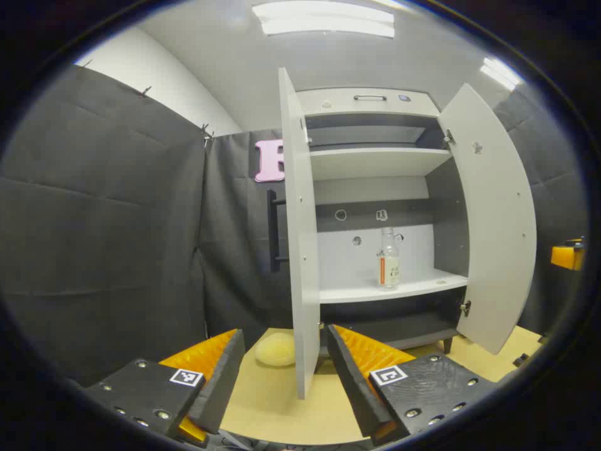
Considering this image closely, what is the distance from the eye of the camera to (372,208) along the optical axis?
2.587 ft

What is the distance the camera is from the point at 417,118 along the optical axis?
0.53 metres

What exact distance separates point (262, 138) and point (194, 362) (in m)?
1.40

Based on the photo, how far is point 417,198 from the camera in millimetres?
759

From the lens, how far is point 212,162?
1.15m

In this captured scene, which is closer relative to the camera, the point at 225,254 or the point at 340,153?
the point at 340,153

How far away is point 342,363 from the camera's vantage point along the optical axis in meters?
0.10

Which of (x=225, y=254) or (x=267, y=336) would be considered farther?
(x=225, y=254)

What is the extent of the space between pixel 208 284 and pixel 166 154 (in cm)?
86.7

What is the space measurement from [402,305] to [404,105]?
2.855ft

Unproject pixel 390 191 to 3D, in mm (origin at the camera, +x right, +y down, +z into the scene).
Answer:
(384, -161, 781)

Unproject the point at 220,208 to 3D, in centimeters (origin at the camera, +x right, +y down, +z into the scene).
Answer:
(-45.8, -11.4, 108.2)

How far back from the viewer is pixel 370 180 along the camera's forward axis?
0.80 meters

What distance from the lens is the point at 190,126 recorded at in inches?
41.68

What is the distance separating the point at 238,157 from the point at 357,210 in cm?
82.8

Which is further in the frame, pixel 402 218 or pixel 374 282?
pixel 402 218

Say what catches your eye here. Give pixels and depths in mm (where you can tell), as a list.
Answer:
- bench (286,407)
- cabinet (367,103): 537 mm

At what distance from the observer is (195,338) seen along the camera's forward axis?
2.592 ft
